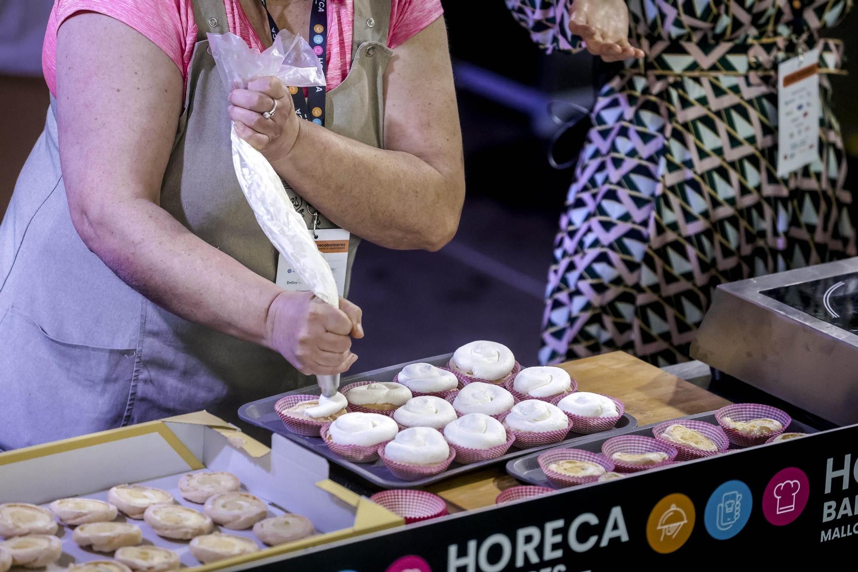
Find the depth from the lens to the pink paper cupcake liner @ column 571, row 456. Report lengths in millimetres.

About 1449 millimetres.

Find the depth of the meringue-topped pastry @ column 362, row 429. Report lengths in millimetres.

About 1445 millimetres.

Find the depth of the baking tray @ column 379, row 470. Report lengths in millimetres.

About 1431 millimetres.

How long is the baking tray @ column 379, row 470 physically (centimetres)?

About 38.7 centimetres.

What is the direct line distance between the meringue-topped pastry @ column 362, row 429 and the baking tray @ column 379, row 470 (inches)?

About 1.7 inches.

